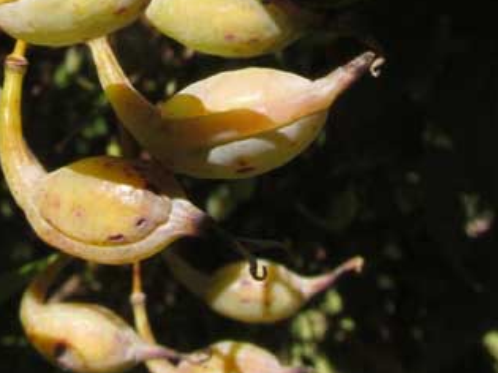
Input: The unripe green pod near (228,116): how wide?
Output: 0.6 cm
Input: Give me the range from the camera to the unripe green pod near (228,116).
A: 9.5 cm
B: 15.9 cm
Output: A
